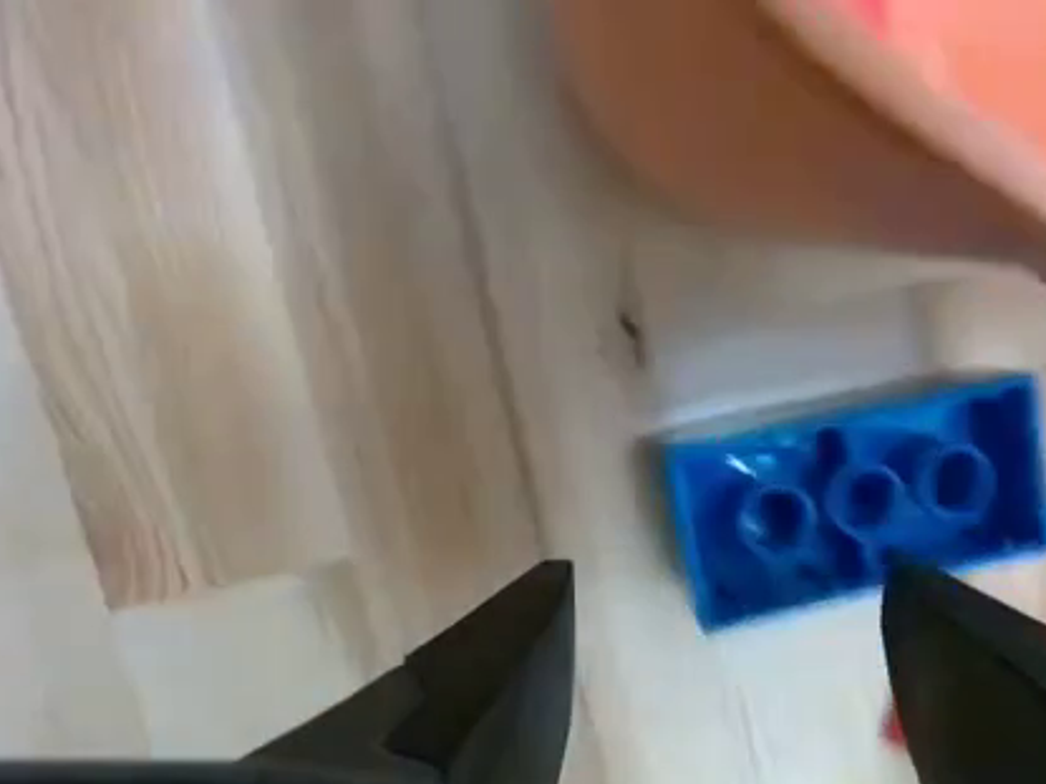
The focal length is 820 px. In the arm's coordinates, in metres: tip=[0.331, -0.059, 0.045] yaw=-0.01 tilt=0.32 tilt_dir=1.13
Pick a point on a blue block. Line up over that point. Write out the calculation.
Blue block: pixel (906, 477)
Where the gripper would land: (664, 542)
Gap right in the image: about 0.047 m
Gap up in the image: about 0.012 m
Image right, in the arm's axes = (cos(yaw), sin(yaw)) = (cos(-0.01), sin(-0.01)) = (1.000, -0.010)
Image up, in the arm's axes = (-sin(yaw), cos(yaw)) = (0.010, 1.000)
Move = gap right * image right + gap up * image up = 0.047 * (1.000, -0.010) + 0.012 * (0.010, 1.000) = (0.047, 0.012) m
New position = tip + move = (0.331, -0.059) + (0.047, 0.012) = (0.378, -0.047) m
Distance to move = sqrt(0.047^2 + 0.012^2) = 0.049 m
Lined up already (within 0.02 m)? 0.049 >= 0.02, so no
